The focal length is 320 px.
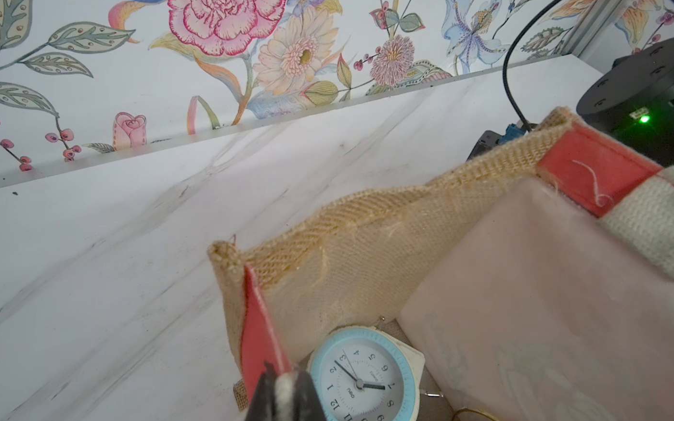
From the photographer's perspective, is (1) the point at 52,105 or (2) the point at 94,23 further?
(1) the point at 52,105

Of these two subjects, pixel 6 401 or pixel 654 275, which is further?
pixel 6 401

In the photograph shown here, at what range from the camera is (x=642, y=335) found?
0.584ft

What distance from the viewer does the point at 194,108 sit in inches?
17.43

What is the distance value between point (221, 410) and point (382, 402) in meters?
0.142

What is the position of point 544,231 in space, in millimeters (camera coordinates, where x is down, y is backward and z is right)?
(10, -189, 106)

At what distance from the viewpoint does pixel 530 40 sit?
73.4 cm

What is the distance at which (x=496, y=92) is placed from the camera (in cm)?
63.8

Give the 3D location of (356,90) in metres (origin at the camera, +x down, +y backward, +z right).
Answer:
(-0.198, -0.582, 0.030)

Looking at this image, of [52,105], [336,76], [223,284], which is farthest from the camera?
[336,76]

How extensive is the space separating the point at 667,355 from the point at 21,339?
457 mm

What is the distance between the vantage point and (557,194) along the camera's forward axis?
0.179 meters

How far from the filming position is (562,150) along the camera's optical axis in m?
0.168

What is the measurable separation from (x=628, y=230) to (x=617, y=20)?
0.796 metres

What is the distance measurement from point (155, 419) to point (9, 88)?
1.213ft

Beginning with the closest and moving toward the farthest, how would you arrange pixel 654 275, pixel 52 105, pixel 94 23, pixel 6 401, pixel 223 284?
pixel 223 284 < pixel 654 275 < pixel 6 401 < pixel 94 23 < pixel 52 105

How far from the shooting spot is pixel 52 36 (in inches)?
11.93

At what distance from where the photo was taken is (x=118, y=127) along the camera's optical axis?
1.324 ft

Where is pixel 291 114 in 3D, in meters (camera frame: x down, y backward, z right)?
(-0.149, -0.528, -0.078)

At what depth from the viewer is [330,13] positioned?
1.510ft

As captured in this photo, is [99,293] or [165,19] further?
[165,19]

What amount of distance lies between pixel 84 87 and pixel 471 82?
0.627 m

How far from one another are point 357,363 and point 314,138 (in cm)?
31.8
